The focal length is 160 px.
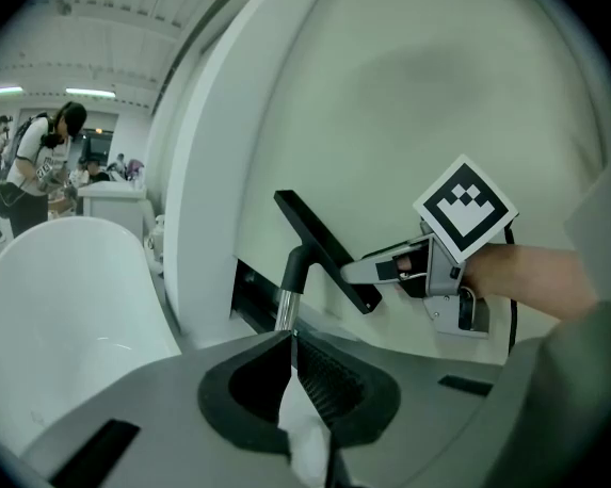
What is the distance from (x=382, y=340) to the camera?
0.731 ft

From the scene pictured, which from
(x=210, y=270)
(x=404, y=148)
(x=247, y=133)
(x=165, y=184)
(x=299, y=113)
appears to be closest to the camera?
(x=404, y=148)

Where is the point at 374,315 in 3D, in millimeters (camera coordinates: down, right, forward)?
(113, 112, 233)

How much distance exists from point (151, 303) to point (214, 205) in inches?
14.83

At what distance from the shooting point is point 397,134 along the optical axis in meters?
0.212

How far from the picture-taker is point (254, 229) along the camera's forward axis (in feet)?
1.297

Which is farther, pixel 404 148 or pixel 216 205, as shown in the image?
pixel 216 205

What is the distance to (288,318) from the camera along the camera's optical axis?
0.220m

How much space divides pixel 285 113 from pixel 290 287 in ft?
1.308

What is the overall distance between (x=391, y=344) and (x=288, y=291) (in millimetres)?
188

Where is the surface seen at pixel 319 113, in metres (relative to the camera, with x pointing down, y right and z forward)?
(-0.270, 0.032, 0.285)

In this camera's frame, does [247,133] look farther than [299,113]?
Yes

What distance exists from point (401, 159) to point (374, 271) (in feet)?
0.579

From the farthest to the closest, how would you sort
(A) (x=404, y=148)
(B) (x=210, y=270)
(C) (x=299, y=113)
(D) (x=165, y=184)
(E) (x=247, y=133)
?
(D) (x=165, y=184) > (B) (x=210, y=270) > (E) (x=247, y=133) > (C) (x=299, y=113) > (A) (x=404, y=148)

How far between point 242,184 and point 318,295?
1.156 ft

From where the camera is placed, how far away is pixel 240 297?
655 millimetres

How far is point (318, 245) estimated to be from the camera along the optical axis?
0.808 ft

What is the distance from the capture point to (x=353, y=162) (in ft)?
0.834

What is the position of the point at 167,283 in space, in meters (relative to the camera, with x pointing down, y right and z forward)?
(0.131, -0.466, 0.428)

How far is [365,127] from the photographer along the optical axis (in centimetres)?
23.9

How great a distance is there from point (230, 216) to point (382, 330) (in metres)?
0.443

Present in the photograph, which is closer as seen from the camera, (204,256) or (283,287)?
(283,287)

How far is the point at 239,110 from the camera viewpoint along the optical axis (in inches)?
12.83
